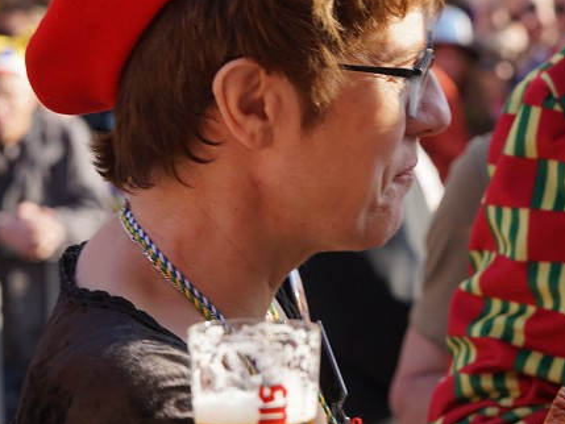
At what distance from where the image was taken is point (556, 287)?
2709 mm

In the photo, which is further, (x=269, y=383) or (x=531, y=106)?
(x=531, y=106)

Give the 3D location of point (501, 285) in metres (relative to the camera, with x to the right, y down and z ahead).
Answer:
(0.39, 0.13, 2.79)

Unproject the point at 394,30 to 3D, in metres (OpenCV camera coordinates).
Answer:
(0.15, -0.24, 2.10)

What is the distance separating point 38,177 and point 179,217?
489 centimetres

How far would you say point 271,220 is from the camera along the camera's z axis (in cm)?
215

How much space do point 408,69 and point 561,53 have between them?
87 centimetres

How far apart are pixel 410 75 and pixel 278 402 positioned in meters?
0.71

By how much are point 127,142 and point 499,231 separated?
884mm

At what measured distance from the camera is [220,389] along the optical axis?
1.56 metres

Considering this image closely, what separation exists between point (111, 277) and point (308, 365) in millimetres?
539

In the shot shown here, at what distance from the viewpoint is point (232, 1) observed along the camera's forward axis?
201 centimetres

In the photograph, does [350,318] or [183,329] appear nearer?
[183,329]

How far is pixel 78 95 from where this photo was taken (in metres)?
2.22

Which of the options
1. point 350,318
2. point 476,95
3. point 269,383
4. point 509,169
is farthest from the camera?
point 476,95

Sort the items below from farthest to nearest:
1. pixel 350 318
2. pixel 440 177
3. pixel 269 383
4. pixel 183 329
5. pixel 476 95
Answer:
pixel 476 95 > pixel 440 177 > pixel 350 318 > pixel 183 329 > pixel 269 383

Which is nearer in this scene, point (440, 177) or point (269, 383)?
point (269, 383)

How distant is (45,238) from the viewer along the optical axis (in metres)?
6.71

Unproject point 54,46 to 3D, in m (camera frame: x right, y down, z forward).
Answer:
(-0.31, -0.22, 2.14)

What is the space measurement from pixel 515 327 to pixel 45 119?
4490mm

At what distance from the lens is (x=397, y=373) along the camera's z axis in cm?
414

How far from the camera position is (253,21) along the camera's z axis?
2.01 m

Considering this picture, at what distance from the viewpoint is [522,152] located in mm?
2818
